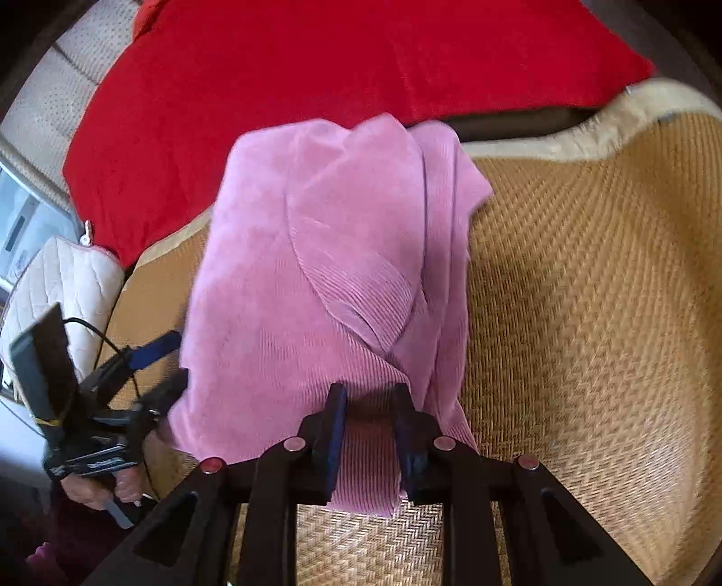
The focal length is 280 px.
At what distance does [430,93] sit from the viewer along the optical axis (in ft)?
0.590

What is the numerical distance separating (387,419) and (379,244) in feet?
0.268

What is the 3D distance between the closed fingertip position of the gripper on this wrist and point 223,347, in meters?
0.080

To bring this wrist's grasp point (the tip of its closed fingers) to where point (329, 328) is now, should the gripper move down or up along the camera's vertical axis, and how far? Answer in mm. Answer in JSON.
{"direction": "up", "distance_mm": 31}

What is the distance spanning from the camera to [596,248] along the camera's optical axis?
0.376ft

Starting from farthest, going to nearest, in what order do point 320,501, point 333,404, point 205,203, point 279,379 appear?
point 205,203 > point 279,379 > point 333,404 > point 320,501

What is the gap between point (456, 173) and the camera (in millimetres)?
150

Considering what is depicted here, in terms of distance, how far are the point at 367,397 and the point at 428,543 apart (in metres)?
0.080

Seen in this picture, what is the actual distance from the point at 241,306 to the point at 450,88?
0.239 m

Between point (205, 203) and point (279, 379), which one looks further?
point (205, 203)

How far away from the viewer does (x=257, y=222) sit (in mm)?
154

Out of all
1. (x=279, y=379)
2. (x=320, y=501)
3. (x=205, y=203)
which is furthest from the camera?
(x=205, y=203)

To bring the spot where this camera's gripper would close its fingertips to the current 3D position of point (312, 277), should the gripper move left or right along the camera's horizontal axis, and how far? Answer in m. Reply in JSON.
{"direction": "left", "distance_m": 0.027}

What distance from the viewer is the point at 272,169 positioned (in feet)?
0.543

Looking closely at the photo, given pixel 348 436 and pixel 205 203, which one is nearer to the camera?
pixel 348 436

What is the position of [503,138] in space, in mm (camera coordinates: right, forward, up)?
(122, 186, 157)

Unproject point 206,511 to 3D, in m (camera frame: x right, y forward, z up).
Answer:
(-0.038, 0.046, -0.047)

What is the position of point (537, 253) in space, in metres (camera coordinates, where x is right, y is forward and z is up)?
(0.094, 0.128, 0.034)

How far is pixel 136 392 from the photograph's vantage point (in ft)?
0.720

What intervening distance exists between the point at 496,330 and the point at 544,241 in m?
0.062

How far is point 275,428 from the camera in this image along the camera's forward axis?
11.8 cm

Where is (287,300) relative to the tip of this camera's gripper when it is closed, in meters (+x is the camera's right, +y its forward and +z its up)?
(-0.040, 0.006, 0.044)

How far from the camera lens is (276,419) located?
11.9cm

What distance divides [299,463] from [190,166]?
1.376 feet

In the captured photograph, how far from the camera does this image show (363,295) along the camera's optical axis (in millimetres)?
123

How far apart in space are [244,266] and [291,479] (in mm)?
120

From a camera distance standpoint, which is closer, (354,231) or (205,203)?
(354,231)
